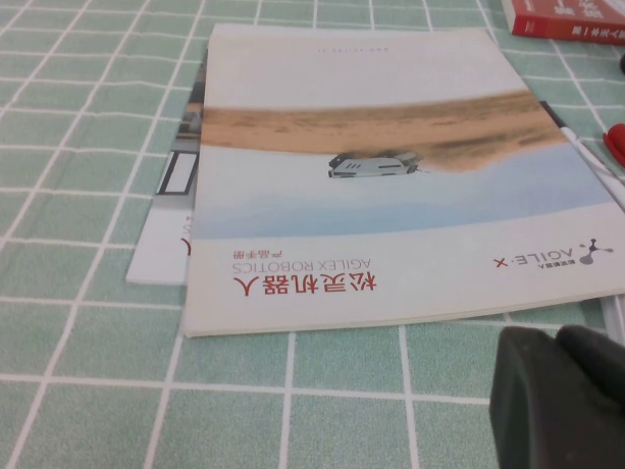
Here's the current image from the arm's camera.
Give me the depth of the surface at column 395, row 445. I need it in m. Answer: 0.242 m
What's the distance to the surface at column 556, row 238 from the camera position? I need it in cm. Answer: 32.0 cm
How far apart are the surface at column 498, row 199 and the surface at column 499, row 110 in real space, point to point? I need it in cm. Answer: 10.0 cm
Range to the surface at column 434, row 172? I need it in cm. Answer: 37.1 cm
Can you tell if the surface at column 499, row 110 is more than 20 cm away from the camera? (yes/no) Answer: yes
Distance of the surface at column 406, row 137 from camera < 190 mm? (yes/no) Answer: no
